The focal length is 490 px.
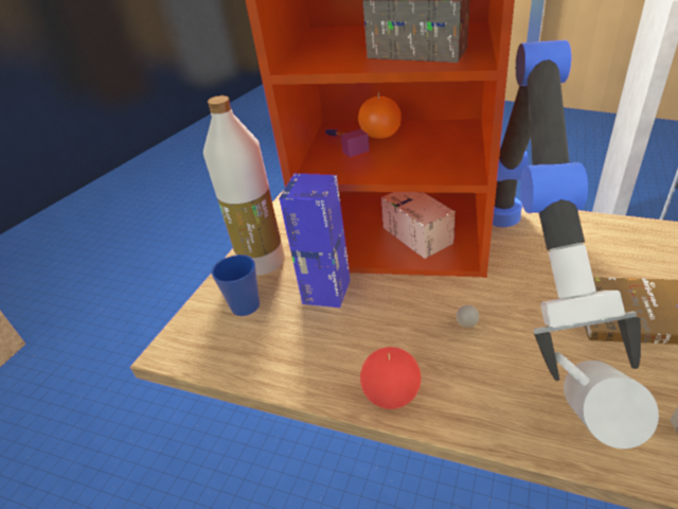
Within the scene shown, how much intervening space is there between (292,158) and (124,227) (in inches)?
82.96

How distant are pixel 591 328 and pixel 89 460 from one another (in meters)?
1.545

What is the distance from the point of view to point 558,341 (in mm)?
711

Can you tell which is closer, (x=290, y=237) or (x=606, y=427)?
(x=606, y=427)

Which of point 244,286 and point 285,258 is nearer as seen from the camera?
point 244,286

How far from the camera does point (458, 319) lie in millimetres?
744

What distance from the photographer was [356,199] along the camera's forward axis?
41.53 inches

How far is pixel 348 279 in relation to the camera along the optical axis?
857 mm

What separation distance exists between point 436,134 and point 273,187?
2.001 meters

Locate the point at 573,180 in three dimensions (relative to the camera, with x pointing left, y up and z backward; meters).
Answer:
(-0.262, 0.083, -0.532)

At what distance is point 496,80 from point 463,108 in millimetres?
279

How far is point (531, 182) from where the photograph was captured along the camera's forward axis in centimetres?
54.4

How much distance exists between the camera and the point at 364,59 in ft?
2.303

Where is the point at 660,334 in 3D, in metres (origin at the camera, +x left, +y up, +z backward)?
(-0.463, -0.115, -0.675)

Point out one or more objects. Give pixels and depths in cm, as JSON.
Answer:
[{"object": "bottle", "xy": [243, 188], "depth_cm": 80.3}, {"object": "cup", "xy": [239, 290], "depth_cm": 79.0}, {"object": "book", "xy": [659, 312], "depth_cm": 70.5}, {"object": "ball", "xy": [467, 316], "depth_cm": 73.2}]

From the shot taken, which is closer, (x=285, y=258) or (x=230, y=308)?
(x=230, y=308)

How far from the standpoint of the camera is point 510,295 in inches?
31.41

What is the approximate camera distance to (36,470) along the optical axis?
159.3 centimetres
